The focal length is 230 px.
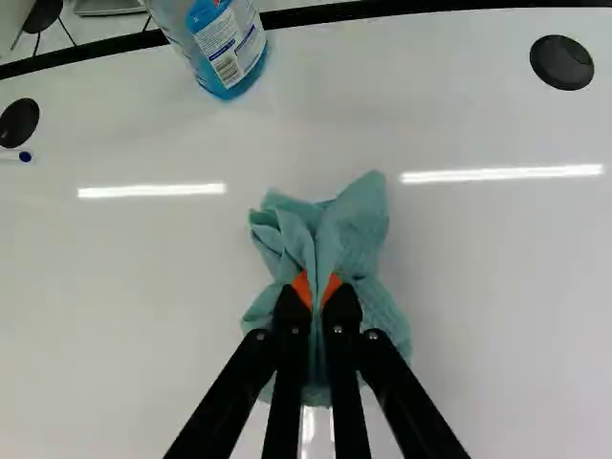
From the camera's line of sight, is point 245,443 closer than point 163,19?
No

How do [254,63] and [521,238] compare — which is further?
[254,63]

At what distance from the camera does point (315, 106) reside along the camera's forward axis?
1.029 feet

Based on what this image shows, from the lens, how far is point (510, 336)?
0.836 ft

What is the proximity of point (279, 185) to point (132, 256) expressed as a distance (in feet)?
0.716

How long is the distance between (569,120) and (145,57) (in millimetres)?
610

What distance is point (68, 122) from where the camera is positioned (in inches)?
13.33

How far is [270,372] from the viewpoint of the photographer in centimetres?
11.9

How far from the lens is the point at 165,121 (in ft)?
1.072

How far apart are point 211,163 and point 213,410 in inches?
11.76

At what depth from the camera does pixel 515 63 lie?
30.1 centimetres

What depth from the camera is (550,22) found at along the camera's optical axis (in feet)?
1.002

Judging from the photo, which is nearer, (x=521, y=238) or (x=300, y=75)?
(x=521, y=238)

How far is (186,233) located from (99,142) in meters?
0.202

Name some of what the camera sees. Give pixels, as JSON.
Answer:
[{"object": "towel", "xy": [356, 225]}]

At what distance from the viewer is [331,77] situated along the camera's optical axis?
31.8 cm

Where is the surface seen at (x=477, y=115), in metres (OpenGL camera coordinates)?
(0.213, 0.160, -0.295)

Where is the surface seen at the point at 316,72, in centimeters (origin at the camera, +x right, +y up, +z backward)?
(0.3, 23.4, -32.1)
